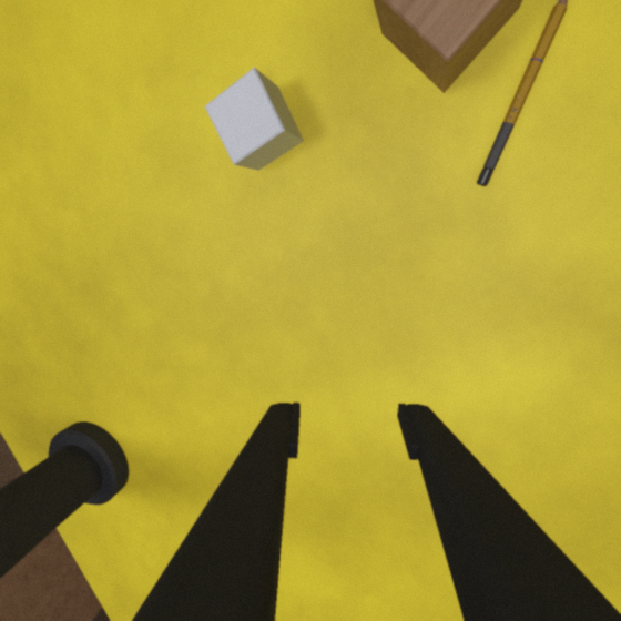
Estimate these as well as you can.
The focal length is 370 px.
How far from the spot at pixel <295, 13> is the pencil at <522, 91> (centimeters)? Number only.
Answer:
15
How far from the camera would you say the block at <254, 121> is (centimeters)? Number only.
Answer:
22
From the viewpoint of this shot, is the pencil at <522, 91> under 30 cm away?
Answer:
Yes.
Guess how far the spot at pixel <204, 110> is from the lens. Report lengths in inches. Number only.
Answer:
11
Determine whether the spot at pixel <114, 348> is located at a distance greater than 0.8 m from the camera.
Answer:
No.
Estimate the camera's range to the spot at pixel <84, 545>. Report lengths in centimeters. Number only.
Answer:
45
